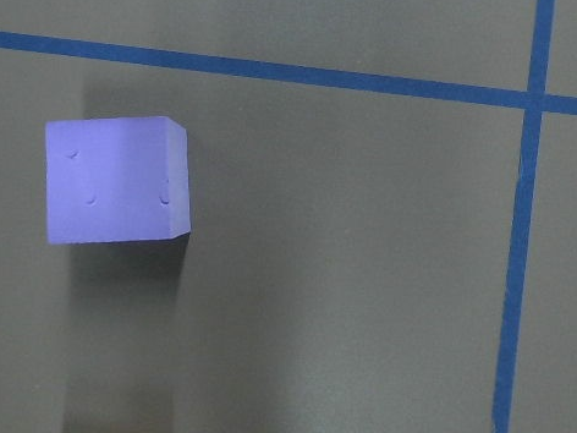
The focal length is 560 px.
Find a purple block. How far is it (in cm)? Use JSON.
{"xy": [115, 170], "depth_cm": 27.5}
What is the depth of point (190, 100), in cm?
33.6
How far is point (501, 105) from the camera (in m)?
0.326
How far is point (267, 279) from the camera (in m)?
0.327
